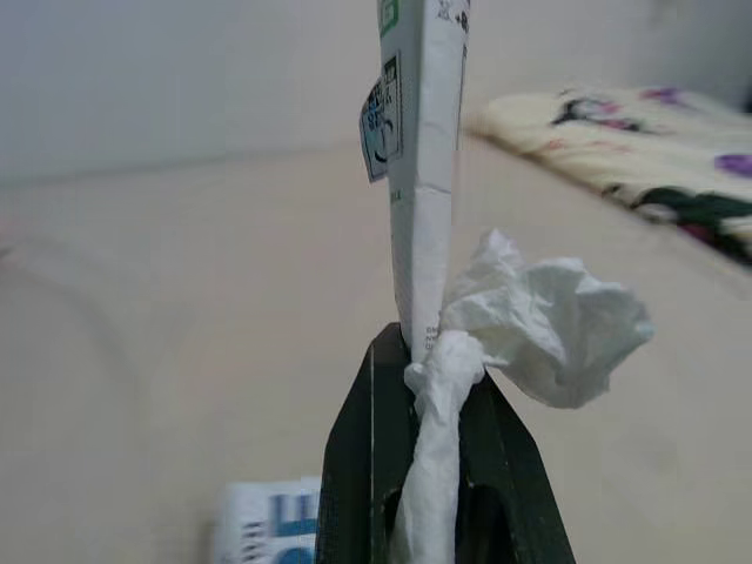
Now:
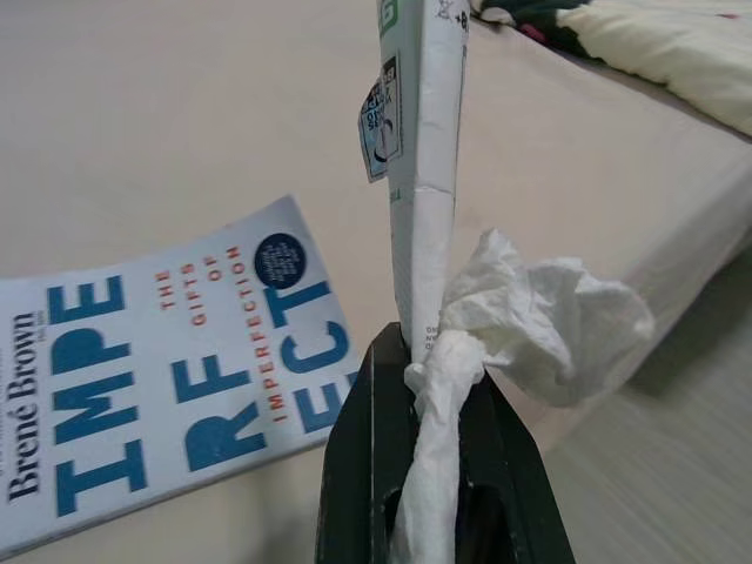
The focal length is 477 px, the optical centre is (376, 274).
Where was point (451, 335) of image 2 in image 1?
moved
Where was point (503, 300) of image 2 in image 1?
moved
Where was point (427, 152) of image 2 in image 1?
moved
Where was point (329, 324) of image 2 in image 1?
out of view
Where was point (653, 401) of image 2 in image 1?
out of view
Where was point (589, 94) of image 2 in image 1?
out of view
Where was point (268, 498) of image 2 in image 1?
out of view
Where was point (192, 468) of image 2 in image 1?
out of view
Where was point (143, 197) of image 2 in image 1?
[330, 375]
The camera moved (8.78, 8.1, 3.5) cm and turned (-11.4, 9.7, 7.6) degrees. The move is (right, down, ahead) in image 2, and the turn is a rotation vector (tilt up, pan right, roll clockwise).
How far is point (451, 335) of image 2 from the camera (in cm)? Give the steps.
Match in image 1: it moved, so can't triangulate
Depth by eye ~ 7.7 cm
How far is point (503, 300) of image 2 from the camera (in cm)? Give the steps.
Match in image 1: it moved, so can't triangulate
Depth by eye ~ 8.3 cm
